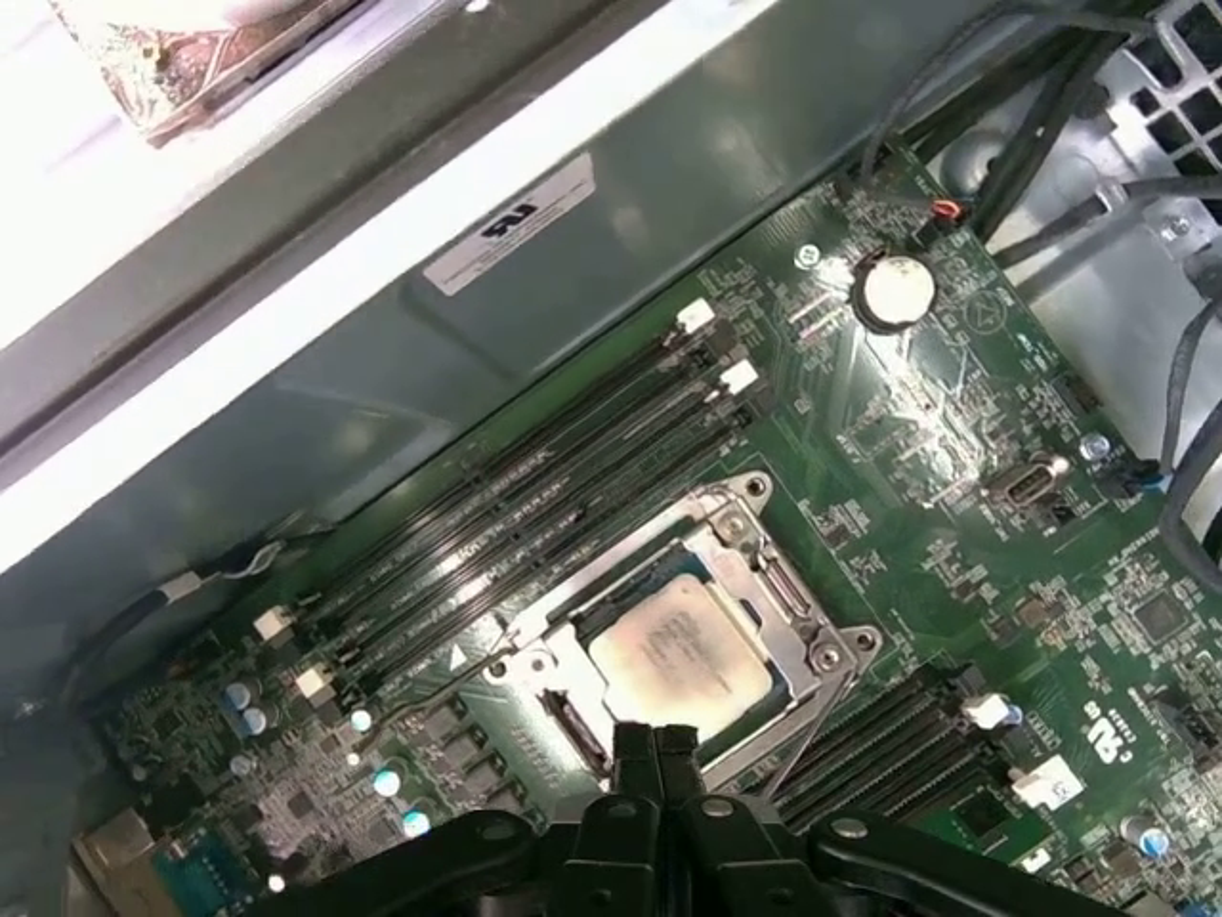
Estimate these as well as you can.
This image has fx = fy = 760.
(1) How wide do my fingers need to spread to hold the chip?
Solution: ~4.3 cm
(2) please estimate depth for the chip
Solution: ~21.6 cm
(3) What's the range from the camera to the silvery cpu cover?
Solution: ~21.8 cm
